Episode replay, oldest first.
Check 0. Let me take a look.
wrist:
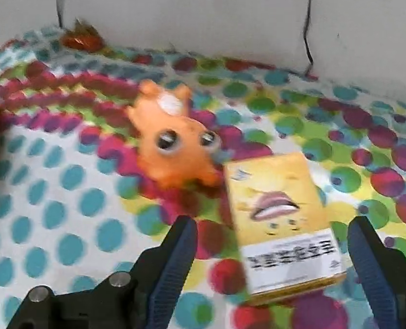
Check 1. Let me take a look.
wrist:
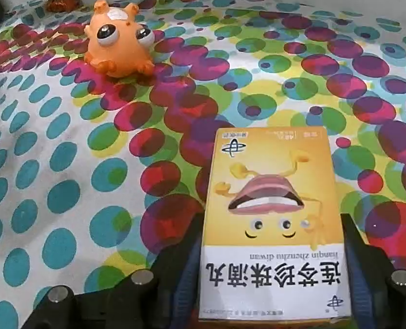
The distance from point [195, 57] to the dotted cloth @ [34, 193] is 16 centimetres.
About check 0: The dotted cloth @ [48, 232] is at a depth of 21 centimetres.
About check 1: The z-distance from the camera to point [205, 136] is 18 centimetres.
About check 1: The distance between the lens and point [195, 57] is 23 centimetres.
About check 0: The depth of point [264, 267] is 14 centimetres.
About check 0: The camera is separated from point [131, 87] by 31 centimetres.
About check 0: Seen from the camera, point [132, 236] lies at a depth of 20 centimetres.
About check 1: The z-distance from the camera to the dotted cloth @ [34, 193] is 18 centimetres.
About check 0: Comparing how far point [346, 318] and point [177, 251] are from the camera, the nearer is point [177, 251].
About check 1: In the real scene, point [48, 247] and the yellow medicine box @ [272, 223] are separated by 13 centimetres, point to point.
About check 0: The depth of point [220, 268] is 18 centimetres.
